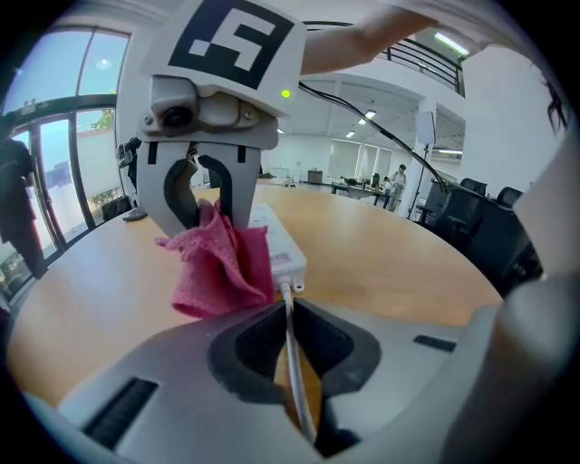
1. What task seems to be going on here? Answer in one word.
Cleaning
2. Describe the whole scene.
Two grippers are working over a light wooden table in a bright, open indoor space. One holds a pink cloth against a white object, while the nearer one has a pale cable between its jaws. Glass doors are on the left, and dark chairs and people can be seen farther back.
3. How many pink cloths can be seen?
There is one pink cloth.
4. distance from camera to the desk at pixel (390, 255)?
20.7 centimeters
